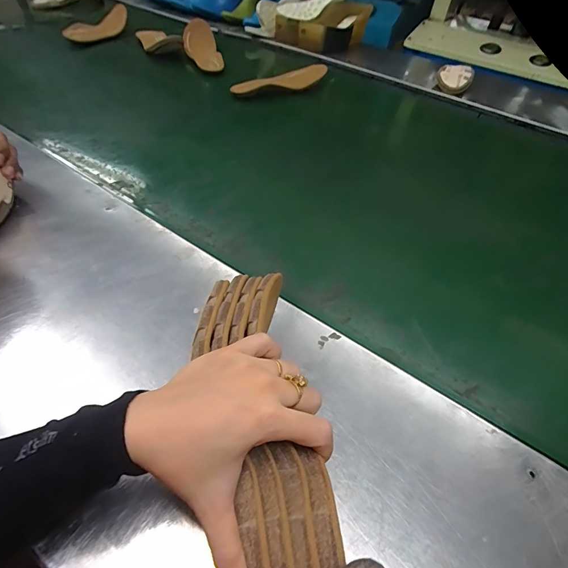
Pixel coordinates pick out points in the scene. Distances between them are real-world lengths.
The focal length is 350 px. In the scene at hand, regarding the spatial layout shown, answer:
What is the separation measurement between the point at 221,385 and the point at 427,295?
1.111ft

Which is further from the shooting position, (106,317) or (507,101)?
(507,101)

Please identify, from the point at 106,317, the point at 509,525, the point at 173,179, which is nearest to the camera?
the point at 509,525

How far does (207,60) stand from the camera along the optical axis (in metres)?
0.931

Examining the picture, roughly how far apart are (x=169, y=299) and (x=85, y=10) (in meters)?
1.404

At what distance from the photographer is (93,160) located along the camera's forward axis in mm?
631

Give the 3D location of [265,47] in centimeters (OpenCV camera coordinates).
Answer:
(-6.1, -75.9, 113.5)

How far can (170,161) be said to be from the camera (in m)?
0.645

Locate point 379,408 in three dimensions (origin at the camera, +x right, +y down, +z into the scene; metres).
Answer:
(0.091, 0.118, 0.336)

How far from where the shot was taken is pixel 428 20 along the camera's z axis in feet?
5.431

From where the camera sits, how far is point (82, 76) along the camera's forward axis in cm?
95.5

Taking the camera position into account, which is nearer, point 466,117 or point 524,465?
point 524,465

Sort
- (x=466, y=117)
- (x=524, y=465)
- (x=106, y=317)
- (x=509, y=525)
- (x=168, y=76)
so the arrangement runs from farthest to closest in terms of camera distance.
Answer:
(x=168, y=76) → (x=466, y=117) → (x=106, y=317) → (x=524, y=465) → (x=509, y=525)

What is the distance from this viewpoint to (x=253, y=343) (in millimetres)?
256

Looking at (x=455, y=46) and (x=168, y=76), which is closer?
(x=168, y=76)

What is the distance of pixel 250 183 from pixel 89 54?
2.458ft

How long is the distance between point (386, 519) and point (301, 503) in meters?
0.099

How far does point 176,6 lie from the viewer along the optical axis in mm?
1248

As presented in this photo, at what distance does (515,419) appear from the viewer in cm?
36.5

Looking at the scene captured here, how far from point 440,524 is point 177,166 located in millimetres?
623

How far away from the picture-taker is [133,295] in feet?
1.328

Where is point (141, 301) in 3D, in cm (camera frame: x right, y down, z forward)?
(-16.2, 1.9, 40.0)

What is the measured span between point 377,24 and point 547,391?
1.882 m
